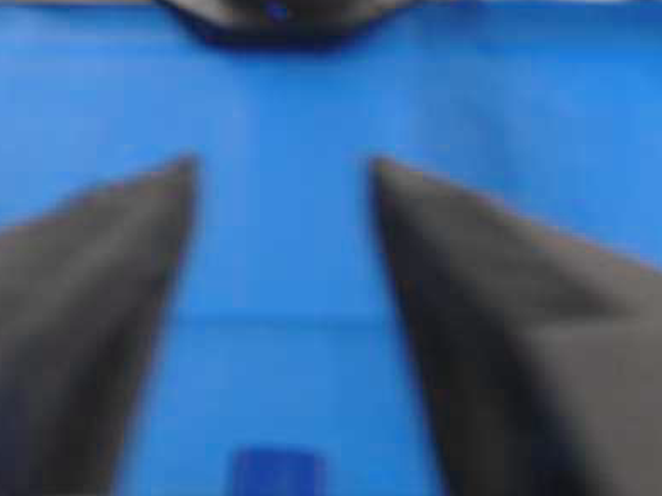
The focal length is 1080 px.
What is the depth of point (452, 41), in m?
0.756
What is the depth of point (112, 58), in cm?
73.7
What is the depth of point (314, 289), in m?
0.555
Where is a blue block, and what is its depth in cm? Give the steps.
Location: (279, 476)
Endpoints: (230, 476), (325, 476)
Span in pixels = 325 - 230 = 95 px
Physical span ≈ 3.7 cm
Distance = focal length · physical span / span in pixels = 1080 · 3.7 / 95 = 42.1 cm
